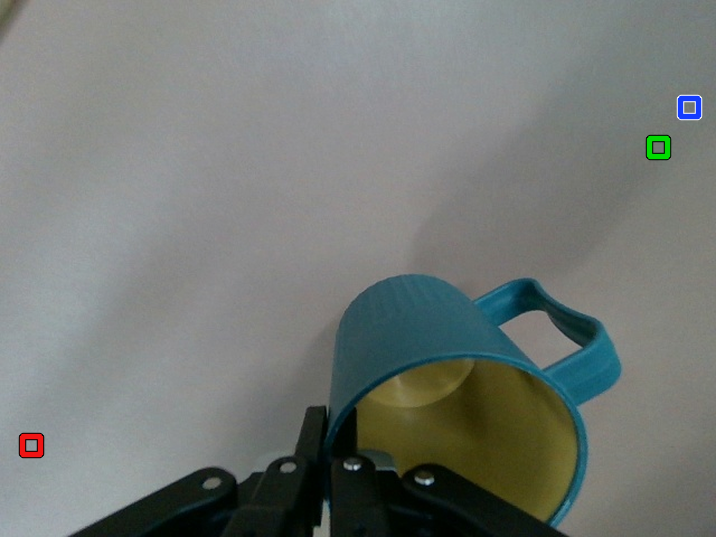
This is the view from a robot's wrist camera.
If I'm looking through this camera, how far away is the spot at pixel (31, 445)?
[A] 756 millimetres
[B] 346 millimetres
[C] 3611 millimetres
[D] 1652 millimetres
[B]
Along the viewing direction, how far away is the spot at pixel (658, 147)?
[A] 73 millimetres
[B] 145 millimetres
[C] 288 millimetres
[C]
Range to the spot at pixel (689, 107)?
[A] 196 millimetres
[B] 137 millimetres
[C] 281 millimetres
[C]
